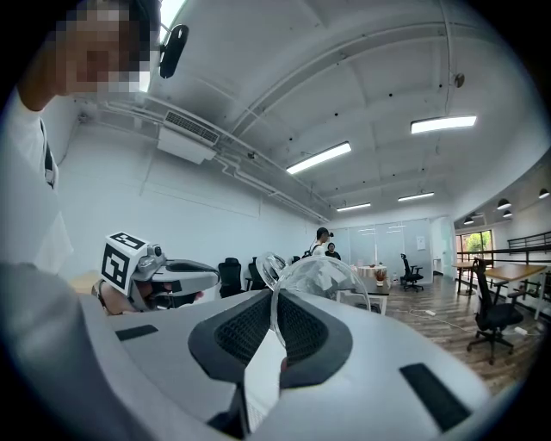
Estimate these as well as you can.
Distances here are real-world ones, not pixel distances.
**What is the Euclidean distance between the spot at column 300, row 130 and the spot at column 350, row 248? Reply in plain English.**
I get 4.79 m.

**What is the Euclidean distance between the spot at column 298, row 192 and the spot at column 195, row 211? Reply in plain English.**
I get 3.40 m.

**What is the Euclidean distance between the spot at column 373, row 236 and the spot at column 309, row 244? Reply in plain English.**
I get 2.58 m.

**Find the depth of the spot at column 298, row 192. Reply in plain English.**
Close to 4.54 m.

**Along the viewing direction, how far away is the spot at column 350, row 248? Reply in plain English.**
4.99 m, roughly.

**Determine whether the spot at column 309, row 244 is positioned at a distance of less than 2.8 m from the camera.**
No

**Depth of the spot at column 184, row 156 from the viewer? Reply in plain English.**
The depth is 1.92 m.

